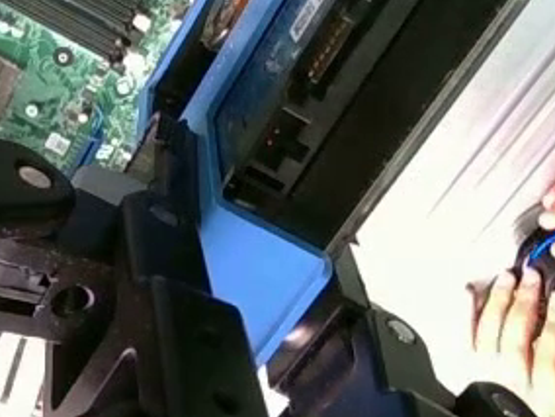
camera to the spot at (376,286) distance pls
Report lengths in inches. 22.0 in
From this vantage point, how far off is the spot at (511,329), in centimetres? 51.8 cm
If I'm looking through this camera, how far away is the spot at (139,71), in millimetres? 452 mm
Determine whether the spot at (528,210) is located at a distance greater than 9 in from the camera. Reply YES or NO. YES
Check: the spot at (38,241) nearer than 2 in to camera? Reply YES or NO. NO
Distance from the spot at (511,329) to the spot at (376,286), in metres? 0.094 m
